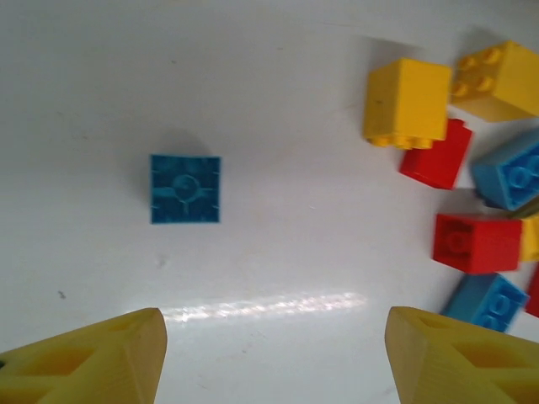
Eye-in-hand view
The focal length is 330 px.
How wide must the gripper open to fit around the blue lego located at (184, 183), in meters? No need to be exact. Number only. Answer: 0.03
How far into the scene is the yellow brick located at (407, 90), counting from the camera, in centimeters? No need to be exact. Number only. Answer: 17
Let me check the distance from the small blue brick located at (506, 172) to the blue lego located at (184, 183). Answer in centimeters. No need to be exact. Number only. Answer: 20
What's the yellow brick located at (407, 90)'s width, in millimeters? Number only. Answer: 42
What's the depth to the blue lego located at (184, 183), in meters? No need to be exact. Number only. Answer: 0.15
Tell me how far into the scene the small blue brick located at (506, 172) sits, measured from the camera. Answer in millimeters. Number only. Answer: 207
